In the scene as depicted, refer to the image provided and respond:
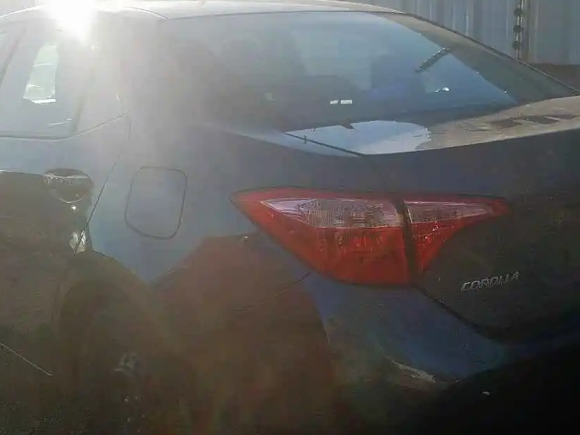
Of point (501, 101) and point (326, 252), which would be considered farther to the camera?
point (501, 101)

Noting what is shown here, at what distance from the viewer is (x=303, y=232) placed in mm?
2377

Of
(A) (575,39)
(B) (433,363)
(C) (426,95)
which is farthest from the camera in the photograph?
(A) (575,39)

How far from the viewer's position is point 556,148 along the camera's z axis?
2.57 metres

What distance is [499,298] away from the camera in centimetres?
244

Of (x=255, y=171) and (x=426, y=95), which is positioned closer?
(x=255, y=171)

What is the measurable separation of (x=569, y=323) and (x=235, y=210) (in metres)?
0.94

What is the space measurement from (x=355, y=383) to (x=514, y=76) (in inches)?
62.5

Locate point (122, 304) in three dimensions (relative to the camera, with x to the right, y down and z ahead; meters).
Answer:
(-0.51, 0.27, 2.90)

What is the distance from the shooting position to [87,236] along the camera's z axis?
9.87 ft

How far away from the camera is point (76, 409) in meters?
3.34

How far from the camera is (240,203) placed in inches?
99.2

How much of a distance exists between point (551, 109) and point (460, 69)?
453 mm

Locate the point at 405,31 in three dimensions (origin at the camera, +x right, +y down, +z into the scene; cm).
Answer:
(43, -70, 362)

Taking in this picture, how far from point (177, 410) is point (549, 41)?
15.8 ft

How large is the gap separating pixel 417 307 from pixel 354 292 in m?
0.16

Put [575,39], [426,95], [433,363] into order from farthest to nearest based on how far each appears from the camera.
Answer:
[575,39] > [426,95] > [433,363]

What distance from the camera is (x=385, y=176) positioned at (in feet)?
7.68

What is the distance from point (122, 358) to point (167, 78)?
2.93ft

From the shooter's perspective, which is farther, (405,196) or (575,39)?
(575,39)

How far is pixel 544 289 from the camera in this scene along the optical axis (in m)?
2.52

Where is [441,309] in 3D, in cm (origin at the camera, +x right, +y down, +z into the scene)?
(37, 23, 235)

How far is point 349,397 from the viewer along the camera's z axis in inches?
91.9
